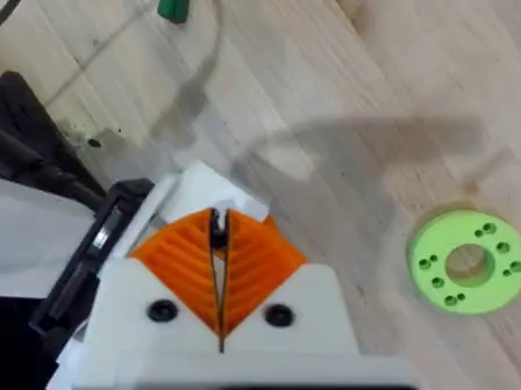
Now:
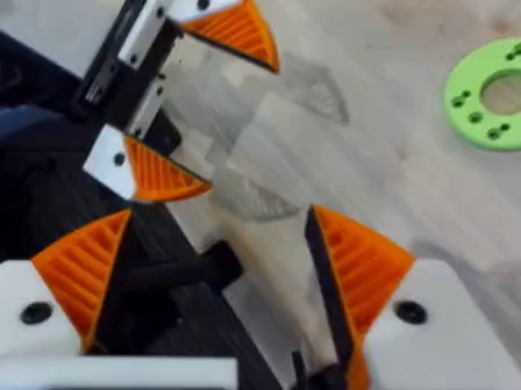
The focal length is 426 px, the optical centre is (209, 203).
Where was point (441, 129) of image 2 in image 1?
[401, 274]
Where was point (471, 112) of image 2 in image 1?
[434, 276]
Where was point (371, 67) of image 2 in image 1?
[344, 197]
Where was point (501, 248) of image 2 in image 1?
[433, 386]
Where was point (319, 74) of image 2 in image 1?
[288, 190]
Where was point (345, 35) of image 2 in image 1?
[321, 154]
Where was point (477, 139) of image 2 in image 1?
[435, 301]
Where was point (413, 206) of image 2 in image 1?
[365, 338]
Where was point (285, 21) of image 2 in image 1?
[255, 118]
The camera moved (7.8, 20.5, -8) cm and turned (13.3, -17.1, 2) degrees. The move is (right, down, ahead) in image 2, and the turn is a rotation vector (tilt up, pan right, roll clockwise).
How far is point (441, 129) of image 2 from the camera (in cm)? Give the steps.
Same point in image 1: (401, 274)
Lens distortion: small
Corrected for the turn = (401, 274) rotated by (-13.3, 17.1, -2) degrees = (615, 400)
Shift in y = 400 - 129 = 271 px
Pixels from centre = 400 - 203 = 197 px
Depth = (focal length * move down - pixels from centre * move ahead) / shift = (426 * 20.5 - 197 * (-8)) / 271 = (8733 - (-1576)) / 271 = 10309 / 271 = 38.0 cm
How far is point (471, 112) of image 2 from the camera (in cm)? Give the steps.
Same point in image 1: (434, 276)
Lens distortion: small
Corrected for the turn = (434, 276) rotated by (-13.3, 17.1, -2) degrees = (671, 406)
Shift in y = 406 - 112 = 294 px
Pixels from centre = 406 - 203 = 203 px
Depth = (focal length * move down - pixels from centre * move ahead) / shift = (426 * 20.5 - 203 * (-8)) / 294 = (8733 - (-1624)) / 294 = 10357 / 294 = 35.2 cm
